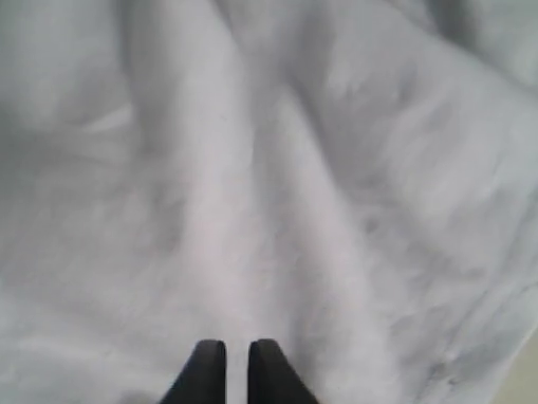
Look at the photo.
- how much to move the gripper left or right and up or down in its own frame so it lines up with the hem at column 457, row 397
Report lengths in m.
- right 0.076 m / down 0.042 m
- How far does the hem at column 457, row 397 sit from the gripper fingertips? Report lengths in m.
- about 0.098 m
